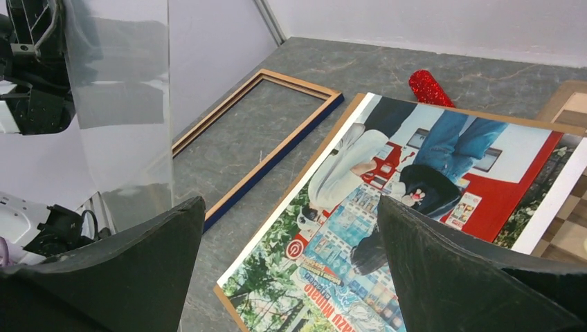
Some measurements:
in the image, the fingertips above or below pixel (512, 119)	below
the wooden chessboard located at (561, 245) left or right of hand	right
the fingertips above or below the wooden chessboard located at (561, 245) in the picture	above
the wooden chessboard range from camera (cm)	28
